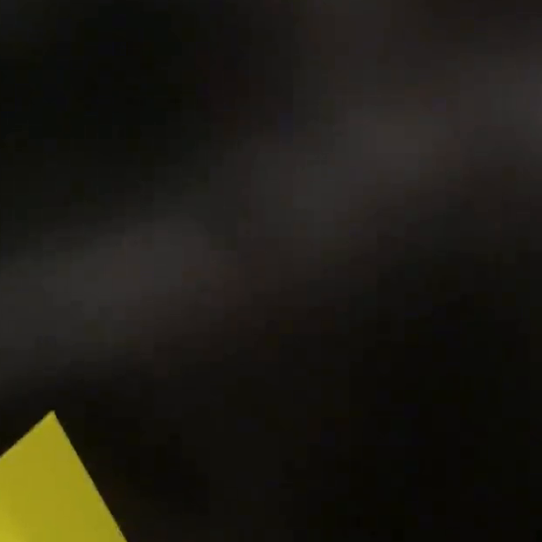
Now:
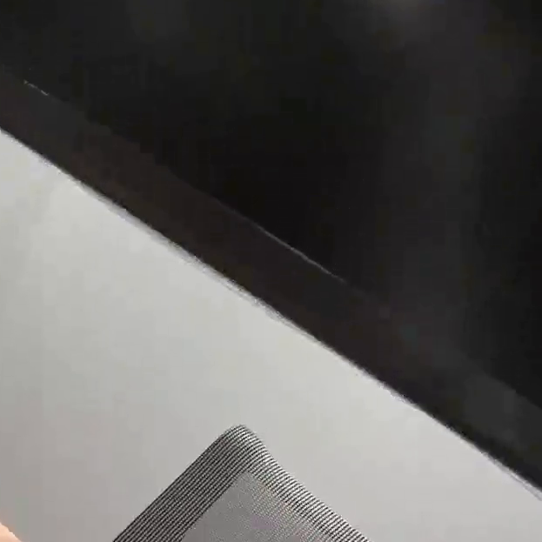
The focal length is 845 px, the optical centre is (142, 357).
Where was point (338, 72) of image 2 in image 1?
out of view
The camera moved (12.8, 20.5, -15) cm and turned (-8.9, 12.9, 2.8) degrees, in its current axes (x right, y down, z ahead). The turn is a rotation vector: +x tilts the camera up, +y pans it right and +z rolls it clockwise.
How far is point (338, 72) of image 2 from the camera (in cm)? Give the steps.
Match in image 1: out of view, so can't triangulate
Depth by eye: about 19.0 cm
